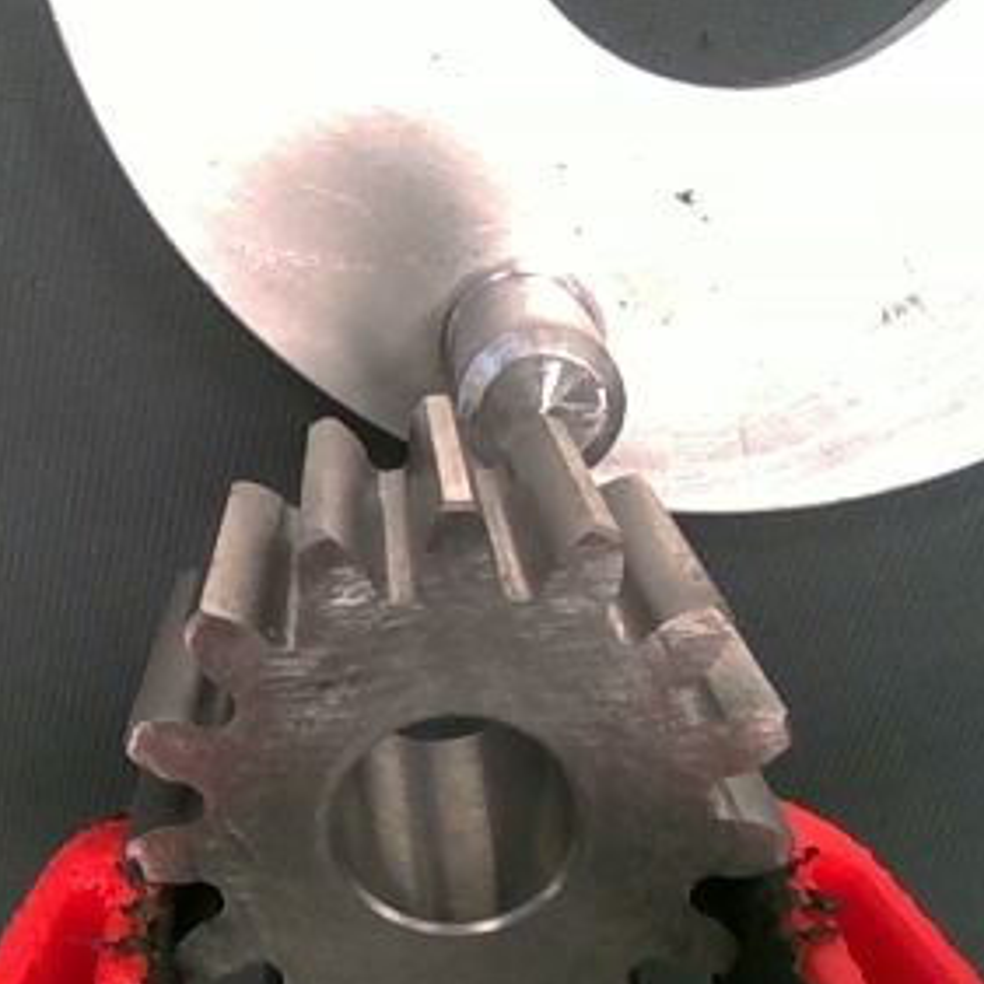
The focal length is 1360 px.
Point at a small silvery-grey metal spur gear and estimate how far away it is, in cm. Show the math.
Position in the image: (481, 873)
Endpoints: (216, 885), (716, 596)
Apparent span = √((716 - 216)² + (885 - 596)²) = 578 px
Physical span ≈ 3.5 cm
Depth = focal length · physical span / apparent span = 1360 · 3.5 / 578 = 8.2 cm
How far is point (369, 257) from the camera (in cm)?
13.6
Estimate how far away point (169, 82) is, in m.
0.13
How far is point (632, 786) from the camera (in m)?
0.08
